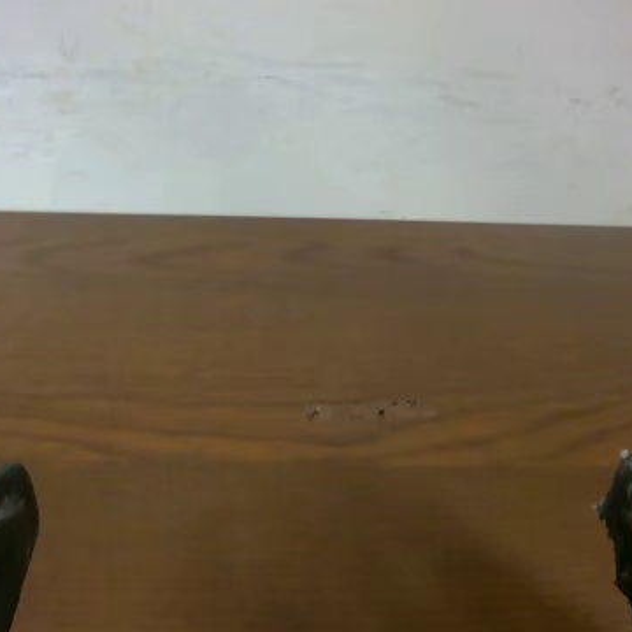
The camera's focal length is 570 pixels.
How far do the arm's fingertips sit from the small scuff located at x=366, y=409, in mm? Digits only.

268

